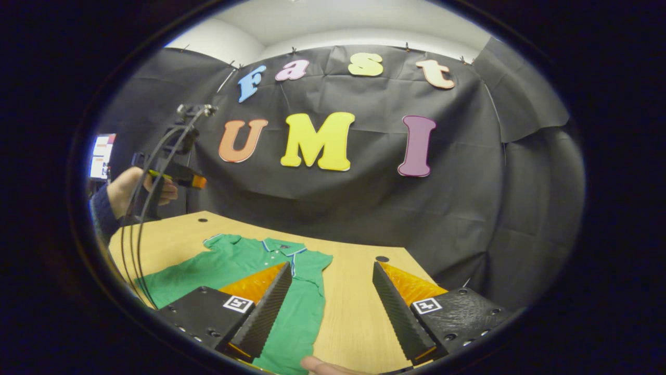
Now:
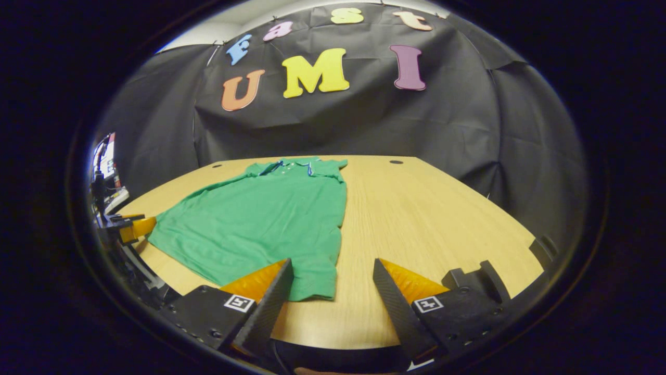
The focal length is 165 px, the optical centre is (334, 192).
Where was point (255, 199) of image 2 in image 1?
hidden
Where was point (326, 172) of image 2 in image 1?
[308, 275]
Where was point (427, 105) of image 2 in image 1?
[427, 194]
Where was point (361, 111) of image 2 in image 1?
[357, 196]
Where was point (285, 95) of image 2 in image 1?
[282, 161]
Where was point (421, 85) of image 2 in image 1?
[425, 171]
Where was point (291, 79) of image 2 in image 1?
[291, 144]
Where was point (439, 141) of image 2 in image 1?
[431, 233]
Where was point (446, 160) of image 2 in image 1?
[434, 251]
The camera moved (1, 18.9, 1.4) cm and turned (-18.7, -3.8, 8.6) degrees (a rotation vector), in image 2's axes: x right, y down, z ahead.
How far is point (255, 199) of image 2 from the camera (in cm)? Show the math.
Same point in image 1: hidden, so can't triangulate
Depth ≈ 33.3 cm
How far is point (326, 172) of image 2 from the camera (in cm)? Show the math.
Same point in image 1: (308, 275)
Lens distortion: too large to triangulate
Depth ≈ 47.2 cm
